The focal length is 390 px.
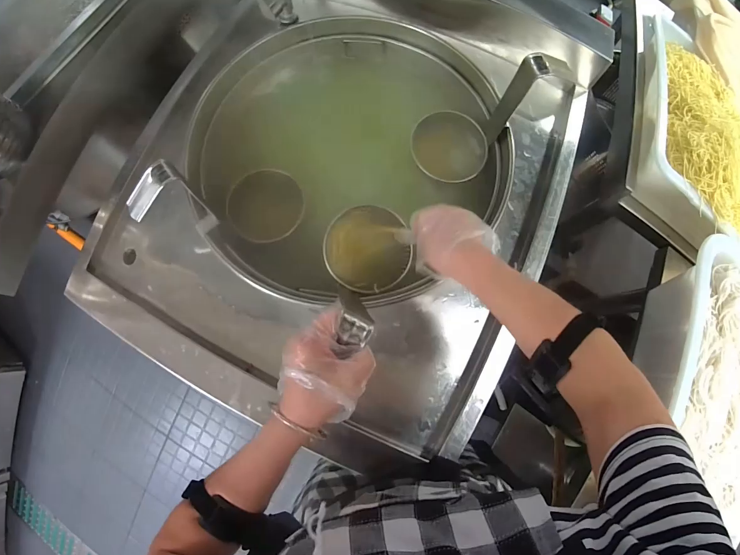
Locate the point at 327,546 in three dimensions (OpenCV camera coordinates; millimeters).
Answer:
(-26, 183, 215)

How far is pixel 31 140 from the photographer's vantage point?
1.567 feet

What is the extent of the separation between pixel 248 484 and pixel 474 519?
18.8 centimetres

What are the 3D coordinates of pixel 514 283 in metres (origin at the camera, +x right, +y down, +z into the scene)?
(0.136, 0.006, 0.344)

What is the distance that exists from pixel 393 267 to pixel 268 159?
28.2 centimetres

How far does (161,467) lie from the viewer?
1.127 m

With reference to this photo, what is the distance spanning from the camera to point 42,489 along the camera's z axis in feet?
3.137

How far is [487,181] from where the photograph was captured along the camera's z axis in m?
0.582

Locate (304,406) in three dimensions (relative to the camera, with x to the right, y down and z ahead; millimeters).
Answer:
(-55, 109, 308)

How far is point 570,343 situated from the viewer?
292 mm

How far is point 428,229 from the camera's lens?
1.386 feet

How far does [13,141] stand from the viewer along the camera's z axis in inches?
16.86

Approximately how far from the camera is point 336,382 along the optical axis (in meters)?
0.310

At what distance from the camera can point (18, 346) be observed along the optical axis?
1.056 meters
